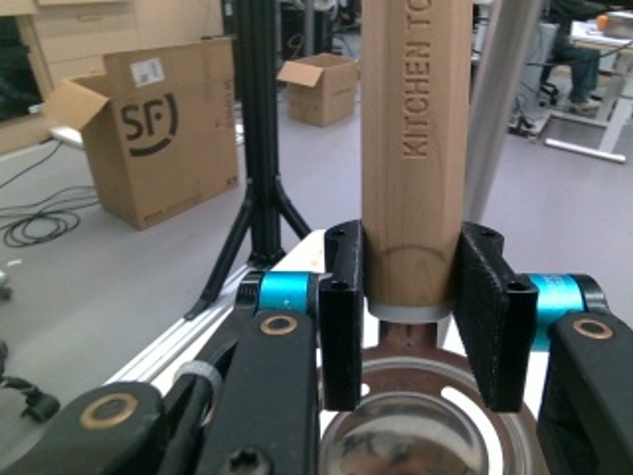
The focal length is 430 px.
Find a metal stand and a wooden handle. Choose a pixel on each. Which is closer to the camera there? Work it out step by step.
Metal stand: at (268, 204), depth ≈ 142.6 cm
Wooden handle: at (430, 147), depth ≈ 8.9 cm
Comparison: 8.9 < 142.6
Answer: wooden handle
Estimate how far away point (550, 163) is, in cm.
264.2
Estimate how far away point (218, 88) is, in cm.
173.8
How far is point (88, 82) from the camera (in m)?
1.48
